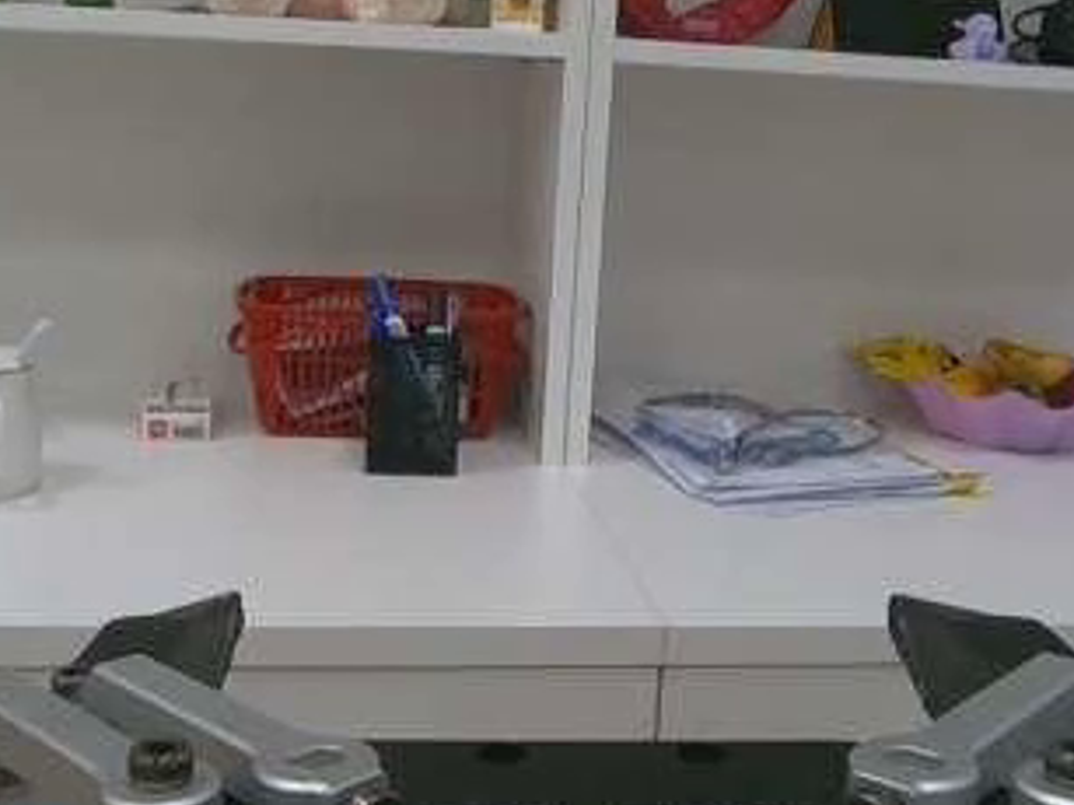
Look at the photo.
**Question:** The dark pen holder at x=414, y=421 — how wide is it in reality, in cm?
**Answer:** 7.0

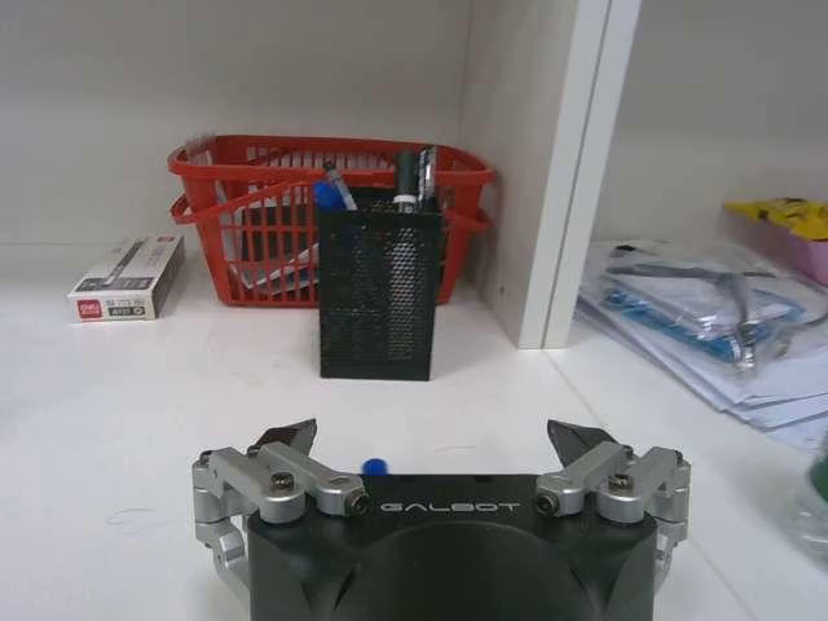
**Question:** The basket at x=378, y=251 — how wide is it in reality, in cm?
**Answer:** 6.8

